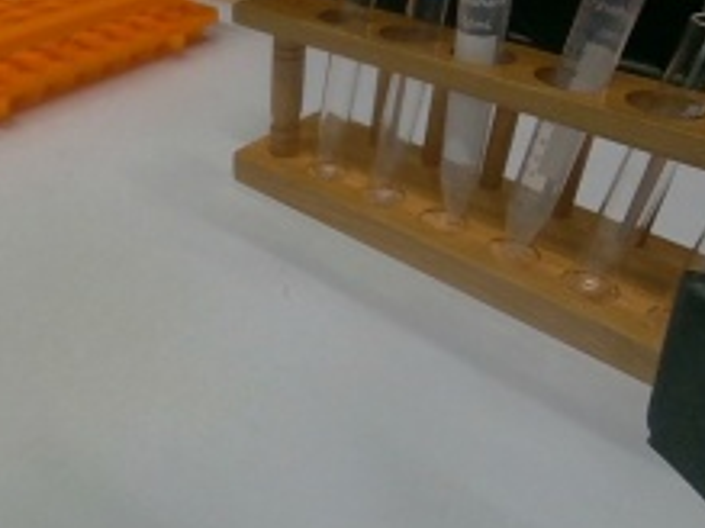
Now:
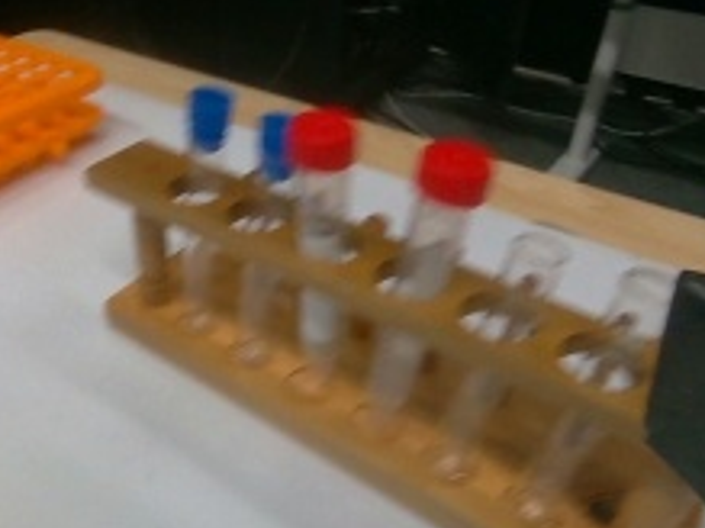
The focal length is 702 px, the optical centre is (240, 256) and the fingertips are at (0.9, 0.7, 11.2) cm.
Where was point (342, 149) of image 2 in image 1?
out of view
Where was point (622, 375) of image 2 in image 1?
out of view
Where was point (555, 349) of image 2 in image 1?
out of view
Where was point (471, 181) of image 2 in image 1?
out of view
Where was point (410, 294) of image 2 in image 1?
[570, 87]
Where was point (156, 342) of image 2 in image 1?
[282, 193]
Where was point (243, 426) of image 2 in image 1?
[373, 260]
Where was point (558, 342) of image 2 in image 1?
out of view
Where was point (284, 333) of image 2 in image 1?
[415, 178]
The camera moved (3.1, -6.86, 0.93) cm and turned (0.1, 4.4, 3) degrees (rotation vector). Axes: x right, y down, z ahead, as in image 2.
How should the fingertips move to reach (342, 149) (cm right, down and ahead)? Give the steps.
Same point in image 1: out of view, so can't triangulate
Depth by eye: about 20.1 cm
Right of the camera = (x - centre x) * depth / focal length = (342 - 240) * 20.1 / 702 = 2.9 cm
Down from the camera = (y - centre y) * depth / focal length = (149 - 256) * 20.1 / 702 = -3.1 cm
Offset = (right, down, depth) - fingertips = (2.9, -3.1, 20.1) - (0.9, 0.7, 11.2) = (2.0, -3.8, 8.9) cm
Would closing now pinch that exact spot? no
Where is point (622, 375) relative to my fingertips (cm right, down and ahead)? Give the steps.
Same point in image 1: out of view, so can't triangulate
Depth by eye: about 18.9 cm
Right of the camera = (x - centre x) * depth / focal length = (622 - 240) * 18.9 / 702 = 10.3 cm
Down from the camera = (y - centre y) * depth / focal length = (375 - 256) * 18.9 / 702 = 3.2 cm
Offset = (right, down, depth) - fingertips = (10.3, 3.2, 18.9) - (0.9, 0.7, 11.2) = (9.4, 2.5, 7.7) cm
Would closing now pinch that exact spot? no
